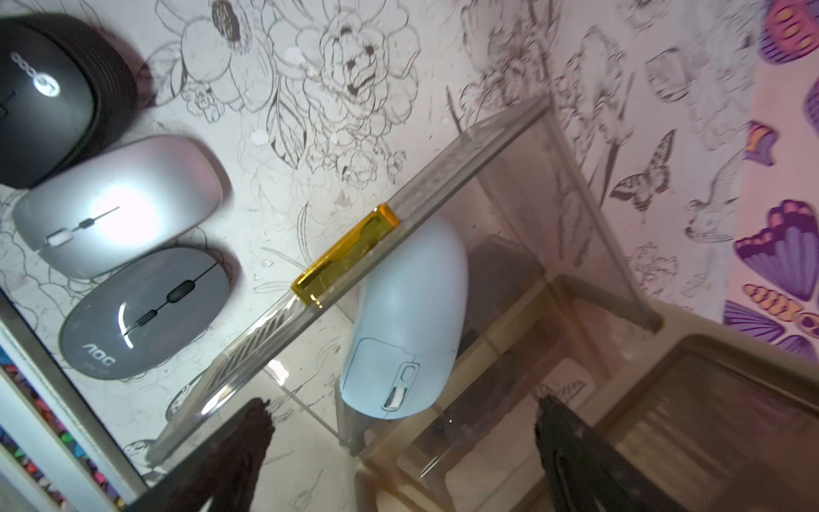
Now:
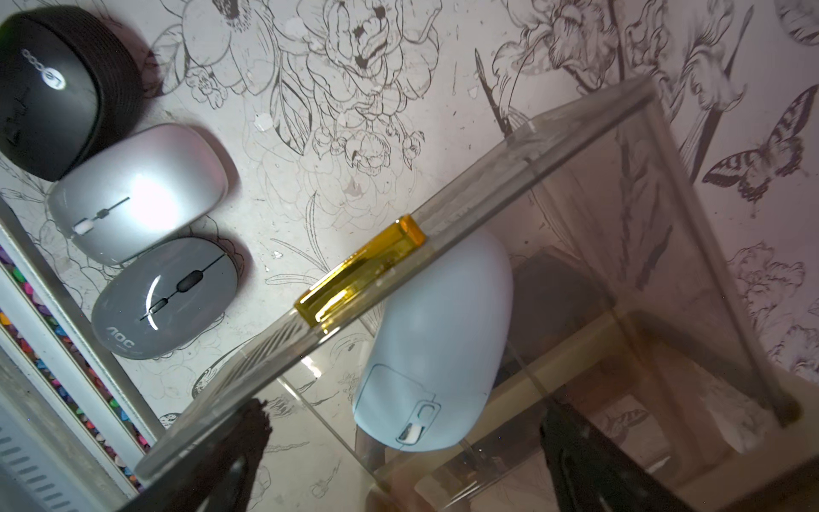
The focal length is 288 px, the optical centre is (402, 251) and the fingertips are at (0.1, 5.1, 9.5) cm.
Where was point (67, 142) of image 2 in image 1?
[49, 149]
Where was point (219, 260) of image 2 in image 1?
[212, 269]
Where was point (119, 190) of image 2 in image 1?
[108, 200]
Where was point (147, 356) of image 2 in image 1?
[118, 376]
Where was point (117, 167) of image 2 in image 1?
[107, 175]
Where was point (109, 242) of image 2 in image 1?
[88, 254]
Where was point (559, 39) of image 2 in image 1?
[509, 84]
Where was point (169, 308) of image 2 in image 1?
[156, 320]
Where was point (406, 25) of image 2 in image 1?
[391, 63]
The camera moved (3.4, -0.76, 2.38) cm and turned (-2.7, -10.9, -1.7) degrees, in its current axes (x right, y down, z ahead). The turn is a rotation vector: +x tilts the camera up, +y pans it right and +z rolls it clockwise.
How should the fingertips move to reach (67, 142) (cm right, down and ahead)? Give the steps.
Match in image 1: (49, 149)
Lens distortion: small
With the camera's turn undone = (49, 149) rotated by (2.7, 10.9, 1.7) degrees = (160, 145)
Shift in x = 160 - 67 = 93 px
Pixels from centre = 160 - 402 = -242 px
Depth = (focal length * move right - pixels from centre * move ahead) / shift = (288 * 3.4 - (-242) * 2.38) / 93 = (979.2 - (-575.96)) / 93 = 1555.16 / 93 = 16.7 cm
Right of the camera ~ -19.5 cm
Down from the camera ~ -5.9 cm
From the fingertips = (right, down, depth) - fingertips = (-19.5, -5.9, 16.7) - (0.1, 5.1, 9.5) = (-19.6, -11.0, 7.2) cm
Between the fingers? no
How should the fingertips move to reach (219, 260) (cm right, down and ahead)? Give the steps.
Match in image 1: (212, 269)
Lens distortion: small
With the camera's turn undone = (212, 269) rotated by (2.7, 10.9, 1.7) degrees = (283, 250)
Shift in x = 283 - 219 = 64 px
Pixels from centre = 283 - 402 = -119 px
Depth = (focal length * move right - pixels from centre * move ahead) / shift = (288 * 3.4 - (-119) * 2.38) / 64 = (979.2 - (-283.22)) / 64 = 1262.42 / 64 = 19.7 cm
Right of the camera = (x - centre x) * depth / focal length = (219 - 402) * 19.7 / 288 = -12.5 cm
Down from the camera = (y - centre y) * depth / focal length = (260 - 251) * 19.7 / 288 = 0.6 cm
From the fingertips = (right, down, depth) - fingertips = (-12.5, 0.6, 19.7) - (0.1, 5.1, 9.5) = (-12.6, -4.5, 10.2) cm
Between the fingers? no
